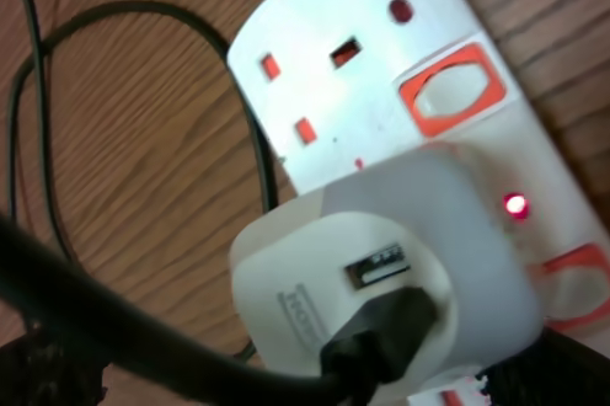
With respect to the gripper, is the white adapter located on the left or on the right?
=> Right.
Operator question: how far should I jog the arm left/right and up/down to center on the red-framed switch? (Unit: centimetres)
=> Right 3.6cm, then up 5.1cm.
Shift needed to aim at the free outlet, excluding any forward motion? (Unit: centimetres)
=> Right 0.6cm, then up 5.1cm.
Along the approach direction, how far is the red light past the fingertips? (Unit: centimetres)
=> 1.1cm.
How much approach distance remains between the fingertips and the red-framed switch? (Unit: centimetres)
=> 2.5cm.
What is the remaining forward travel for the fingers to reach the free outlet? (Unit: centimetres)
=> 4.0cm.
